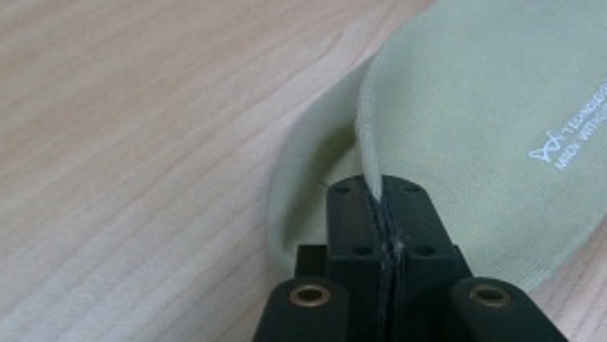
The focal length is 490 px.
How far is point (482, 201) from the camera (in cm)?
12.7
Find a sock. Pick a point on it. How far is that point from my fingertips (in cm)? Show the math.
Where the fingertips would meet: pixel (367, 235), depth ≈ 11.4 cm
Sock: pixel (502, 104), depth ≈ 14.2 cm
Forward = object depth − fingertip depth = 14.2 − 11.4 = 2.8 cm
Right of the fingertips ≈ 4.2 cm
Down from the fingertips ≈ -3.6 cm
Straight-line distance = √(forward² + right² + down²) = √(2.8² + 4.2² + (-3.6)²) = 6.2 cm
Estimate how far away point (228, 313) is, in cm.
13.2
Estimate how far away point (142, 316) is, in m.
0.130
